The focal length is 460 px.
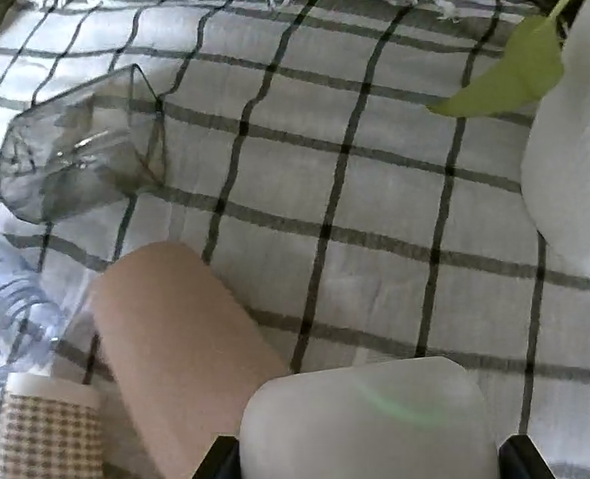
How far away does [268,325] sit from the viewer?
0.233 m

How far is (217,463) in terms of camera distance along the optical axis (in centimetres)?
9.5

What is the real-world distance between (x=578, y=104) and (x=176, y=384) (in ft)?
0.634

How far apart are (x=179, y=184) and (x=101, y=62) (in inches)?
5.58

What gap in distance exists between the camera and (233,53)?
0.300 meters

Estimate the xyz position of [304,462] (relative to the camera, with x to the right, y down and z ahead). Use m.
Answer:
(0.001, 0.046, 0.088)

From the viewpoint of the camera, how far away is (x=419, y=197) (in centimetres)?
25.2

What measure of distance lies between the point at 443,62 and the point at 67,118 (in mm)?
237

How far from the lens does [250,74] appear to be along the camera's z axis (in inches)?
11.48

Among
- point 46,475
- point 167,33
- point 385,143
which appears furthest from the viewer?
point 167,33

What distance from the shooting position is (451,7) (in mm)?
291

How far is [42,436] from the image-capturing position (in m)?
0.168

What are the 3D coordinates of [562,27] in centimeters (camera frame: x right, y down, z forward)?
(16.9, -15.4, 25.0)

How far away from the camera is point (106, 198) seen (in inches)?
10.47

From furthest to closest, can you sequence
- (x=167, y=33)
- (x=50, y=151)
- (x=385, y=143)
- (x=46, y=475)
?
1. (x=167, y=33)
2. (x=385, y=143)
3. (x=50, y=151)
4. (x=46, y=475)

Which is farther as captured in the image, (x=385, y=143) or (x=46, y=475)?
(x=385, y=143)

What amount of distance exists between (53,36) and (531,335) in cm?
43.0

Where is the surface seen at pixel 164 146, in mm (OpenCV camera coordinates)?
(-82, -60, 276)

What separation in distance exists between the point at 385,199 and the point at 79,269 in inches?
7.20

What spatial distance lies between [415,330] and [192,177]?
0.506 feet

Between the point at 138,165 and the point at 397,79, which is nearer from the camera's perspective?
the point at 138,165

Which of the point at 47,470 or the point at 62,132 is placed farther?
the point at 62,132

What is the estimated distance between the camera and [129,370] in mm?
177
